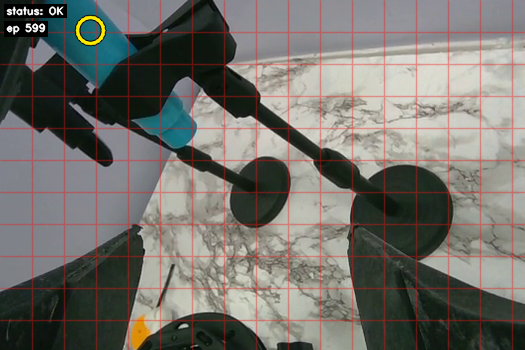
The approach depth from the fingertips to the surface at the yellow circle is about 10.3 centimeters.
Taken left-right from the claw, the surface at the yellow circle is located 7.8 centimeters left.
